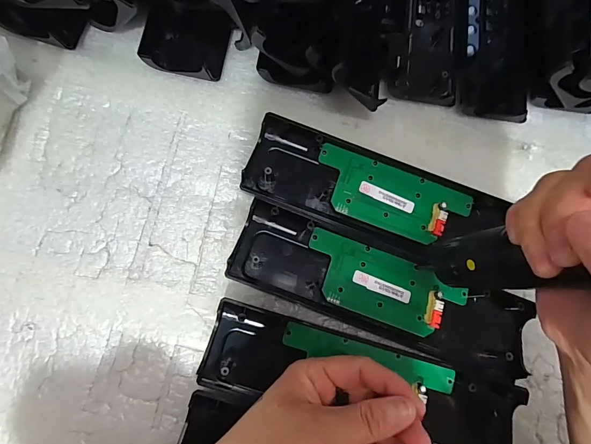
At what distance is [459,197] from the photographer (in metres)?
0.289

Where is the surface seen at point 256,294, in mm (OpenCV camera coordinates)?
(-32, 60, 284)

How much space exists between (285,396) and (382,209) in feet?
0.547

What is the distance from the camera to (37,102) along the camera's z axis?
0.294m

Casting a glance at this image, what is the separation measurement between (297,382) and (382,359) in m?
0.097

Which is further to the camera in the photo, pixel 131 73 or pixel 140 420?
pixel 131 73

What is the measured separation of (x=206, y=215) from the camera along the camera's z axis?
0.289 metres

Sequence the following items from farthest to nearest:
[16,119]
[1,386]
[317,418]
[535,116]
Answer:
1. [535,116]
2. [16,119]
3. [1,386]
4. [317,418]

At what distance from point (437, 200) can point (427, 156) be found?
0.046 m

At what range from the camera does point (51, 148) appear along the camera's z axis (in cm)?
28.9

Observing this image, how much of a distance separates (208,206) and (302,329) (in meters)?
0.128

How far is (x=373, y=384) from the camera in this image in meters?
0.201

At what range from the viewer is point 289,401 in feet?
0.632

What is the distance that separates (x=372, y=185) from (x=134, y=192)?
0.202 metres

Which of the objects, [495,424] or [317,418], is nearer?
[317,418]

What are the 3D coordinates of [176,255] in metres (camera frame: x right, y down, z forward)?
(-0.098, 0.028, 0.282)

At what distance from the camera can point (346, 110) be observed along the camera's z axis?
1.037ft

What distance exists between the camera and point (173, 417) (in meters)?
0.261

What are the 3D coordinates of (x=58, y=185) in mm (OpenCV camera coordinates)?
(-197, -31, 283)

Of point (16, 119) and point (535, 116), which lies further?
point (535, 116)

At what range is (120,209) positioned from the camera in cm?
28.3

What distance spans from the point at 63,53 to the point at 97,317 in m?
0.234

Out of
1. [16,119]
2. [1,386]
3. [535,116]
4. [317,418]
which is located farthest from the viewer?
[535,116]
